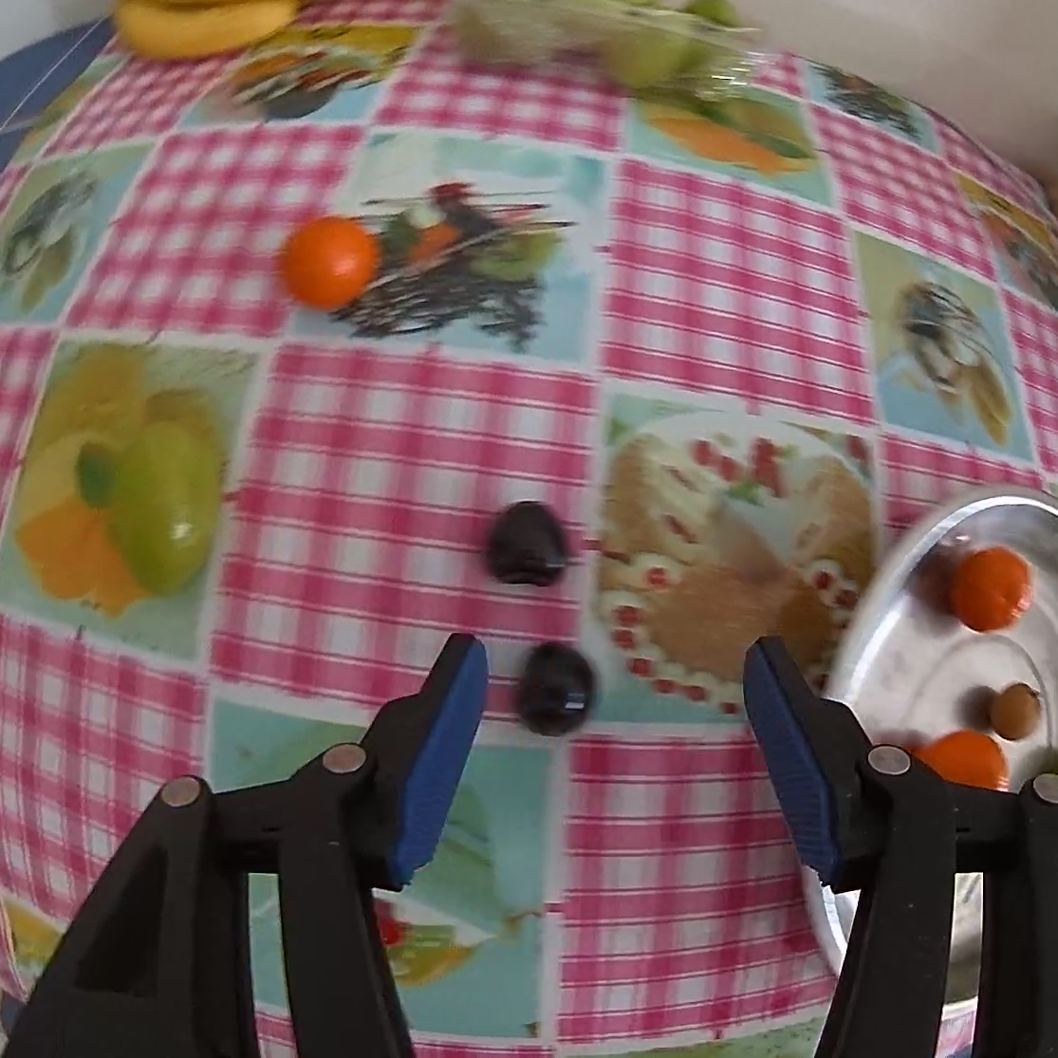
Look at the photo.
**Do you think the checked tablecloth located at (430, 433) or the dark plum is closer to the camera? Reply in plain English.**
Between the checked tablecloth and the dark plum, the one that comes first in depth is the dark plum.

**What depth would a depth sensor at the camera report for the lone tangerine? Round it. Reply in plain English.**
Measured from the camera, the lone tangerine is 17 cm away.

